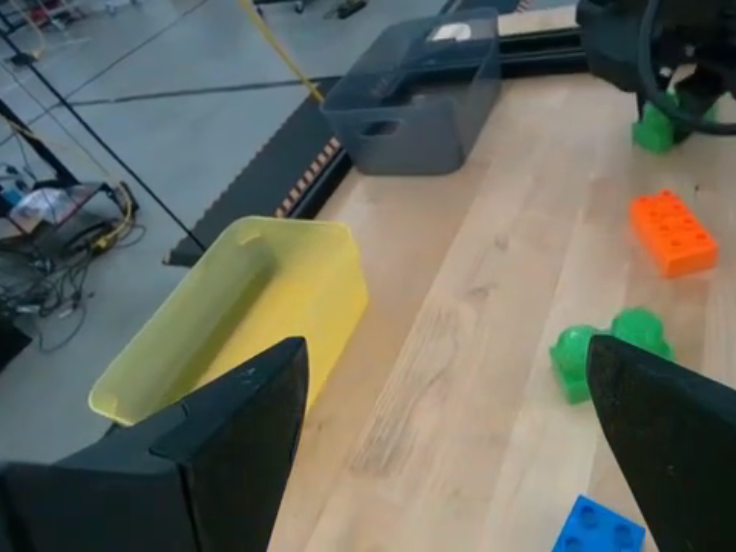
Q1. Which one is more in the foreground, the point at 328,31 or the point at 492,503?
A1. The point at 492,503.

Q2. Find the depth of the point at 5,285. No need to be exact.
A2. 239 centimetres.

Q3. Who is nearer to the camera, the point at 623,324 or the point at 137,238?
A3. The point at 623,324.

Q4. Estimate the camera's range to the point at 506,456. No need to be exact.
A4. 28 centimetres.

Q5. From this vantage point, how far off is the point at 361,381? No need to be exact.
A5. 35 centimetres.

Q6. Please compute the straight-line distance between the point at 361,381 and the point at 506,456. No need to be exact.
A6. 11 centimetres.

